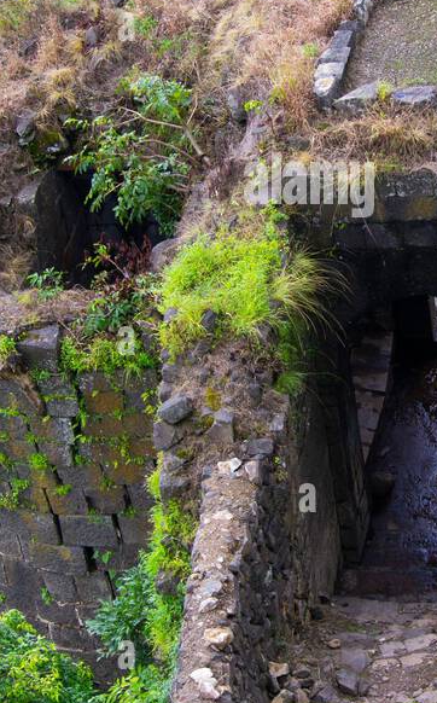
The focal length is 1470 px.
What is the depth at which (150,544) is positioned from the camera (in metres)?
10.7

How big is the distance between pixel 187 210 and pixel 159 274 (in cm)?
70

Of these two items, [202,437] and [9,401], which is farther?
[9,401]

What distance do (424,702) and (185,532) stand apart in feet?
5.98

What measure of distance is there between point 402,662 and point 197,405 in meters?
2.05

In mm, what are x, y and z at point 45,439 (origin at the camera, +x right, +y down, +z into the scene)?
(-1290, 647, 11141)

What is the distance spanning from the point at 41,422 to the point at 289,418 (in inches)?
89.2

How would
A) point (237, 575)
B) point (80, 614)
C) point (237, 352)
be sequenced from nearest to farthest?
point (237, 575), point (237, 352), point (80, 614)

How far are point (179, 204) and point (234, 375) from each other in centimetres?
312

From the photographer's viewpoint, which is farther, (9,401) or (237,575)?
(9,401)

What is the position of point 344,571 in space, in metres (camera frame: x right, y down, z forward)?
(1.01, 1.75, 11.80)

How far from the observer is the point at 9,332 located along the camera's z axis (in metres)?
10.9

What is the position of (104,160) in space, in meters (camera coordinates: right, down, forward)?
(-0.97, -1.63, 12.47)

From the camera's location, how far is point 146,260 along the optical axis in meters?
12.4

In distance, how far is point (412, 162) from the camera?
33.9 feet

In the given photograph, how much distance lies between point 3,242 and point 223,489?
470cm

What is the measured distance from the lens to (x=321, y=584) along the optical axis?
34.7ft

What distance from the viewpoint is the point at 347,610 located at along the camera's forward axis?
33.5ft

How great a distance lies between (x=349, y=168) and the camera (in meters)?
10.4

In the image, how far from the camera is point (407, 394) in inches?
584

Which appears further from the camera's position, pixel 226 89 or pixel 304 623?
pixel 226 89

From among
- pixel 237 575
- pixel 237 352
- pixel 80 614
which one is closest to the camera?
pixel 237 575

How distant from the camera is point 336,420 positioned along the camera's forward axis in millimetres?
11444
